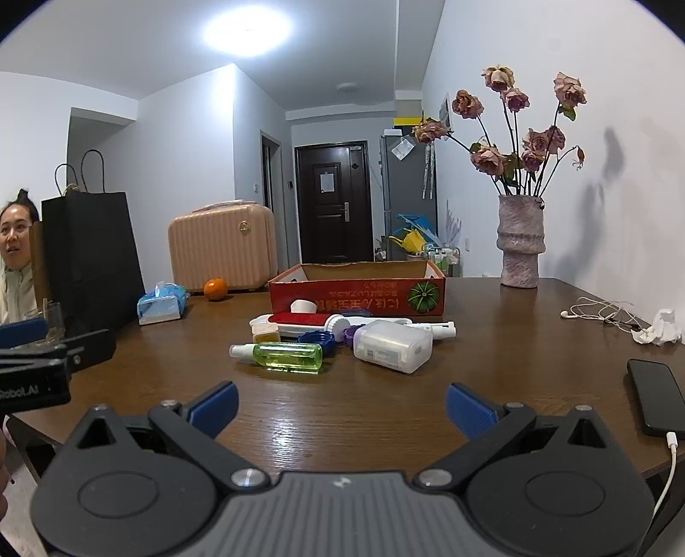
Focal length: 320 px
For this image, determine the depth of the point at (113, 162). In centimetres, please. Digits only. 284.5
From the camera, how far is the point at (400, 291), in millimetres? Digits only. 566
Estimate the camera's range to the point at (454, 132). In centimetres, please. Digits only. 200.7
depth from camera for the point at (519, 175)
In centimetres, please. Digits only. 66.5
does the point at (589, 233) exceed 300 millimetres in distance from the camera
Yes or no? Yes.
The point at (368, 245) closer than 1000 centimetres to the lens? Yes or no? Yes.
